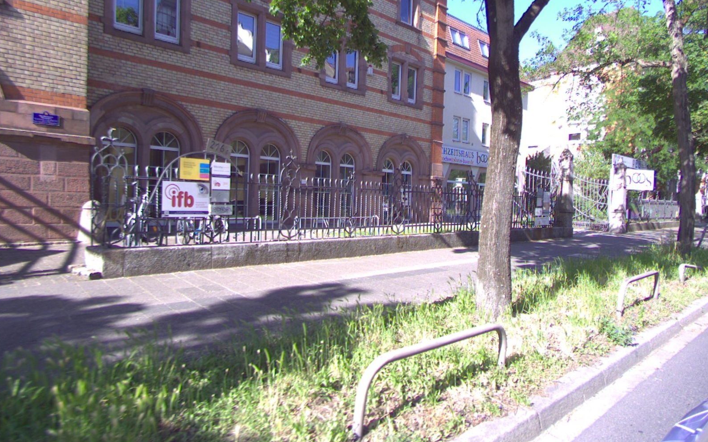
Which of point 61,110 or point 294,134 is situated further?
point 294,134

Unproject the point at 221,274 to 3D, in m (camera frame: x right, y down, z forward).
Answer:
(-1.90, 0.74, 6.26)

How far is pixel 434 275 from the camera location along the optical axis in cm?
704

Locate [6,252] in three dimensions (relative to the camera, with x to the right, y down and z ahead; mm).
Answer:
(-5833, 505, 7189)

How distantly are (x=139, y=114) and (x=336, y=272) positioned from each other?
8070mm

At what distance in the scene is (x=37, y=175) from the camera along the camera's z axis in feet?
27.0

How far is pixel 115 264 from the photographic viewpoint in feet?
18.7

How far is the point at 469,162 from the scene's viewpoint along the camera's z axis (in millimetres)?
30175

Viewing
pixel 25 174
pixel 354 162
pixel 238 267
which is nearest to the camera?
pixel 238 267

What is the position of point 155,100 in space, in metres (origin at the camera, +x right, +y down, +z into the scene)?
(-5.37, -3.13, 11.61)

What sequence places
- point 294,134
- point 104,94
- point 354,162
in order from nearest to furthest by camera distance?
point 104,94
point 294,134
point 354,162

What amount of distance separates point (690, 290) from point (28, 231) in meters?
11.4

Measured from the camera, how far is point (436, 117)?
1959 cm

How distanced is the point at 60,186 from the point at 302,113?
8109 millimetres

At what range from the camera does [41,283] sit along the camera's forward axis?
5141 millimetres

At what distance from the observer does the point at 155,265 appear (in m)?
6.08

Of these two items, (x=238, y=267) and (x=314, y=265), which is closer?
(x=238, y=267)

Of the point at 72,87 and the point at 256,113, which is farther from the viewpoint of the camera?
the point at 256,113

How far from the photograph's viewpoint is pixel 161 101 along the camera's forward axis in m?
11.7

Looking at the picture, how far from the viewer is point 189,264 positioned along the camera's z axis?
639cm

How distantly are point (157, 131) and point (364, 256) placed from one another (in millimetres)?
7217

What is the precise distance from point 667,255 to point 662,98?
19.1 m

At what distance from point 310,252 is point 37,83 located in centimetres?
617
